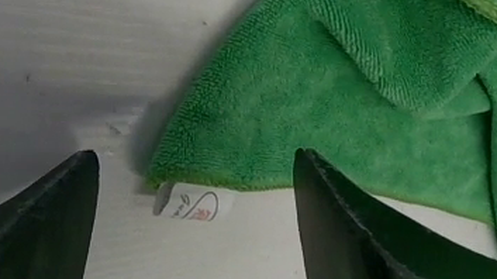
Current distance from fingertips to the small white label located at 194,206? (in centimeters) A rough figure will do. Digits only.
4
